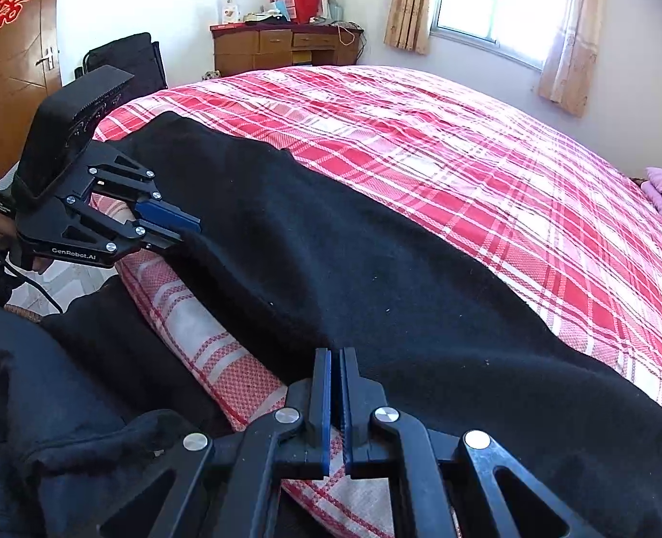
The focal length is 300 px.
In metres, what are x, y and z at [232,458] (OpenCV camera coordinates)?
(-0.025, 0.048, 0.061)

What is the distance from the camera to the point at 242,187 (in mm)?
259

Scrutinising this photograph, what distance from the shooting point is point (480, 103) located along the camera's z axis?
861 millimetres

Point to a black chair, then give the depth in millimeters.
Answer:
[125,61], 1230 millimeters

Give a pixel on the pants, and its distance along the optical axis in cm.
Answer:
(375,283), 19.0 cm

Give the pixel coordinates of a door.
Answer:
(5, 72)

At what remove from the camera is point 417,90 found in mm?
789

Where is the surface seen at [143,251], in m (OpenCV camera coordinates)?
(-0.173, -0.018, 0.236)

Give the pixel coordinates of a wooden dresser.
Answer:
[284,44]

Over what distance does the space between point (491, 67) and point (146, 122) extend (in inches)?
92.79

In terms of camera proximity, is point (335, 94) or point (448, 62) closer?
point (335, 94)

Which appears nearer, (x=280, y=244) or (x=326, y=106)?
(x=280, y=244)

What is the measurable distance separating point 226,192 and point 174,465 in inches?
9.55

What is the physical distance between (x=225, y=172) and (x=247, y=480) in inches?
11.11

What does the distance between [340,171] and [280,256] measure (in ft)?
0.601

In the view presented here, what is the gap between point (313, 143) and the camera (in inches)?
15.15

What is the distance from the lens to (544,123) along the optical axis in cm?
157.0

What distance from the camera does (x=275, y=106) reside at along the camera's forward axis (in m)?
0.485

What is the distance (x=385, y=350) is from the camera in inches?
6.03

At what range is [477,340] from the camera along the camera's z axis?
6.30 inches

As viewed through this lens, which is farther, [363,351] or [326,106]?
[326,106]
